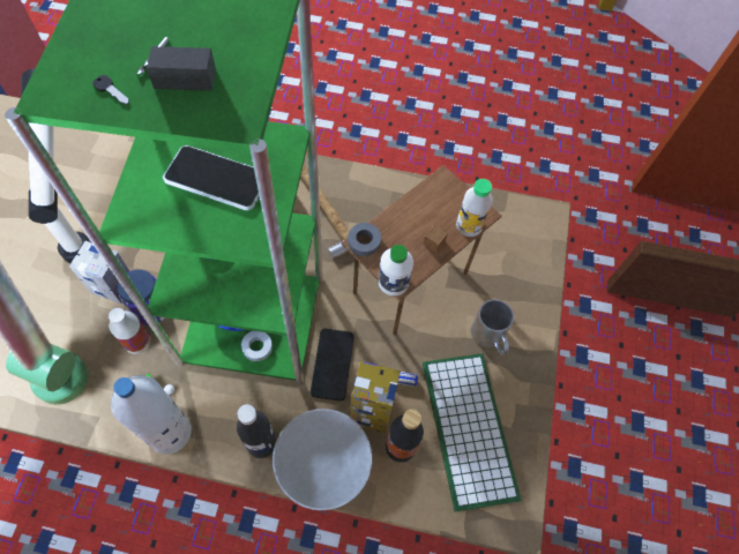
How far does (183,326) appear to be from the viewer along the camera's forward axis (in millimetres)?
1384

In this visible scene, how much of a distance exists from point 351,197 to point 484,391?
554mm

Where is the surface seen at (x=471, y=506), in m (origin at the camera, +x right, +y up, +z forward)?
(0.194, -0.435, 1.232)

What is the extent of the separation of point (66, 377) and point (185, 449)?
27.3 centimetres

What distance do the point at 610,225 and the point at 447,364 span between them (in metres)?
1.50

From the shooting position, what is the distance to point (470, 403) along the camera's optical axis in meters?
1.32

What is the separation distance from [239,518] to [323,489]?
0.92m

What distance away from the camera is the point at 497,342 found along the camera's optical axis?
1370 mm

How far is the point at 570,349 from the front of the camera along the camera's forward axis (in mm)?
2330

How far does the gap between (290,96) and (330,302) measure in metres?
1.64

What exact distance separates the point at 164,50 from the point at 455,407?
0.91 metres

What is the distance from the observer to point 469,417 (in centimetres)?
130.6

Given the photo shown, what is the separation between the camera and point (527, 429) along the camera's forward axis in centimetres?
131.7

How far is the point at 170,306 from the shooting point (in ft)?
3.65

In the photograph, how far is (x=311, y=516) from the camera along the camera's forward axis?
203.5cm

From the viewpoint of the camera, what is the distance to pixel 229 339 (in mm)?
1361

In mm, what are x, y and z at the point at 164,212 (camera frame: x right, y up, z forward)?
(-290, 91, 900)

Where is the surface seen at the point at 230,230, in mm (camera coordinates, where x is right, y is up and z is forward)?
(-194, 65, 892)
